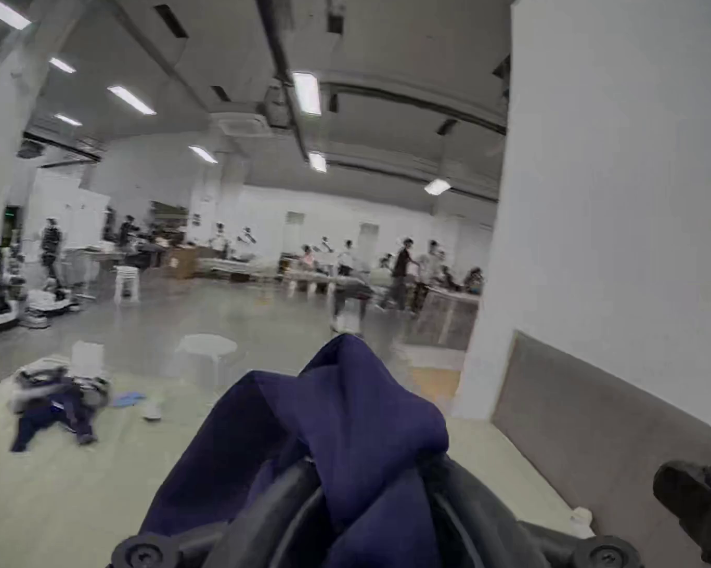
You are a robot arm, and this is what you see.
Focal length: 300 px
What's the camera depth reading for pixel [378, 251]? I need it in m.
8.22 m.
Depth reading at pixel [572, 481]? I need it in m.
0.53 m.
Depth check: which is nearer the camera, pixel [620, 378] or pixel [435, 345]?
Pixel [620, 378].
